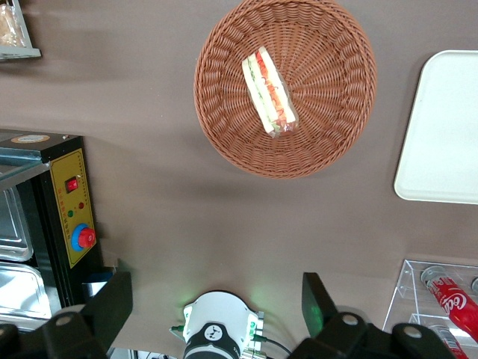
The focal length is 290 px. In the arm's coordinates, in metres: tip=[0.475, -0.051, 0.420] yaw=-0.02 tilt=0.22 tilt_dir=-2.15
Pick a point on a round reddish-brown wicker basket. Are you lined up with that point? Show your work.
Round reddish-brown wicker basket: pixel (328, 90)
Going straight down, the gripper lands at: (259, 135)
Offset right in the picture ≈ 0.120 m
Offset up in the picture ≈ 0.081 m
Picture right, in the arm's axes = (cos(yaw), sin(yaw)) = (cos(-0.02), sin(-0.02)) = (1.000, -0.020)
Picture up, in the arm's axes = (-sin(yaw), cos(yaw)) = (0.020, 1.000)
Move = offset right · picture right + offset up · picture up = 0.120 · (1.000, -0.020) + 0.081 · (0.020, 1.000) = (0.122, 0.079) m
Target = tip + move = (0.475, -0.051) + (0.122, 0.079) = (0.597, 0.028) m
Distance to move = √(0.122² + 0.079²) = 0.145 m
Lined up (within 0.02 m)? 0.145 ≥ 0.02, so no
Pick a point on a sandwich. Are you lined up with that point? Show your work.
Sandwich: pixel (269, 91)
Going straight down, the gripper lands at: (259, 135)
Offset right in the picture ≈ 0.018 m
Offset up in the picture ≈ 0.083 m
Picture right, in the arm's axes = (cos(yaw), sin(yaw)) = (cos(-0.02), sin(-0.02)) = (1.000, -0.020)
Picture up, in the arm's axes = (-sin(yaw), cos(yaw)) = (0.020, 1.000)
Move = offset right · picture right + offset up · picture up = 0.018 · (1.000, -0.020) + 0.083 · (0.020, 1.000) = (0.020, 0.083) m
Target = tip + move = (0.475, -0.051) + (0.020, 0.083) = (0.495, 0.032) m
Distance to move = √(0.020² + 0.083²) = 0.085 m
Lined up (within 0.02 m)? 0.085 ≥ 0.02, so no
